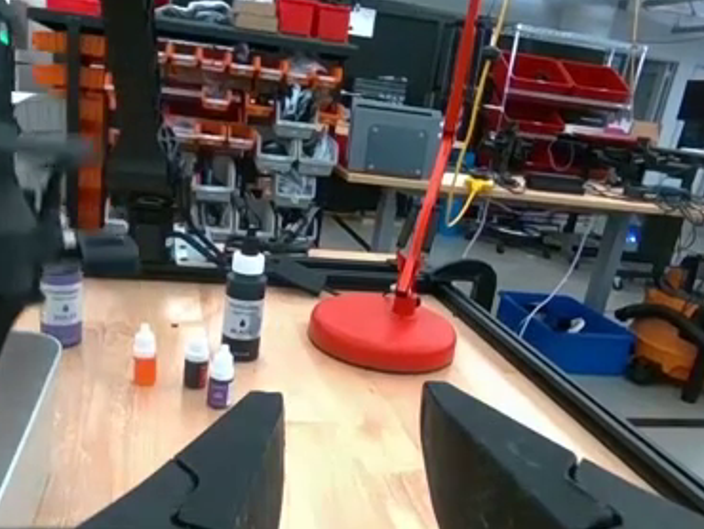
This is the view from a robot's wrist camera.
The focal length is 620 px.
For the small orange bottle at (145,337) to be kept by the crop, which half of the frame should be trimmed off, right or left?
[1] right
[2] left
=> [1]
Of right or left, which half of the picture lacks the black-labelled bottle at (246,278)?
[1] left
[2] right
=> [2]
